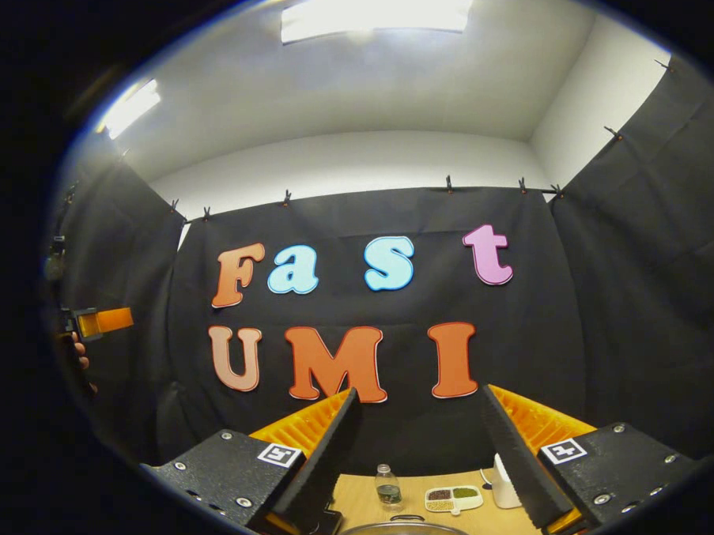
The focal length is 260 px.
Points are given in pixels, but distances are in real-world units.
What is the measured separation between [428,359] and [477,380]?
0.594 ft

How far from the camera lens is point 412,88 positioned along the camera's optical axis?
160.9 centimetres

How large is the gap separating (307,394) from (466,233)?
843mm

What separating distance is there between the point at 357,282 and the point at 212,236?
2.165 feet

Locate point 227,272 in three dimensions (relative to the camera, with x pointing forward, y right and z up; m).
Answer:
(0.859, -0.490, -0.013)

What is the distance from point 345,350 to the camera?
74.5 cm

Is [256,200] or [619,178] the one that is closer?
[619,178]

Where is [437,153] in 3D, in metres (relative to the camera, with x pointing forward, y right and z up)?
(1.965, 0.654, 1.166)

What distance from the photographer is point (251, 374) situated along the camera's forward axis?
737 mm

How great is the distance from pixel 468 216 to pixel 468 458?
1.036 m

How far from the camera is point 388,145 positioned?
199.6 centimetres

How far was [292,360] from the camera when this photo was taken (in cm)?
75.0

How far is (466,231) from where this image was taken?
861mm

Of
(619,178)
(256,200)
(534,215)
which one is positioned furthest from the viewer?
(256,200)

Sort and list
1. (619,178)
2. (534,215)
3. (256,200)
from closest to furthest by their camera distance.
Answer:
(619,178), (534,215), (256,200)

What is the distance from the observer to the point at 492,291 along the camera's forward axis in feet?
2.498

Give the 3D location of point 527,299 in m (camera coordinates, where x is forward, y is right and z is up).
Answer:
(0.727, 0.588, -0.123)

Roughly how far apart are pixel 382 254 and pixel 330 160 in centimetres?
148.8

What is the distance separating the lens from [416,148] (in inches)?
78.15

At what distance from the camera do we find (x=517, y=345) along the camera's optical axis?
67.1 centimetres

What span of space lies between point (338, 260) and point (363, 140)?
1.708 metres

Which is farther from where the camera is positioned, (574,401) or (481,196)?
(481,196)

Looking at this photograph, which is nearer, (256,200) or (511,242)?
(511,242)
